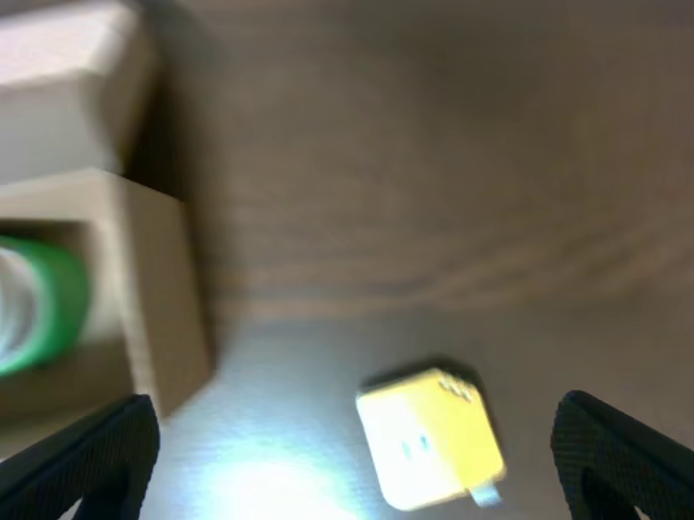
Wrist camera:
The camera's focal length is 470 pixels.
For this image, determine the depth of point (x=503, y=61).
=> 33.7 cm
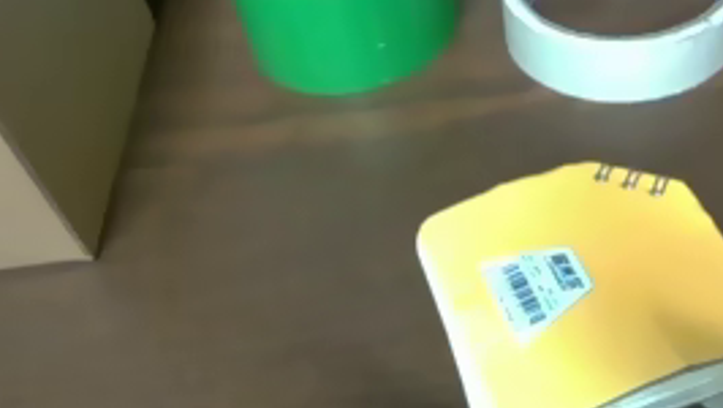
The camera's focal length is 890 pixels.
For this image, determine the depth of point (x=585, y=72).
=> 30.4 cm
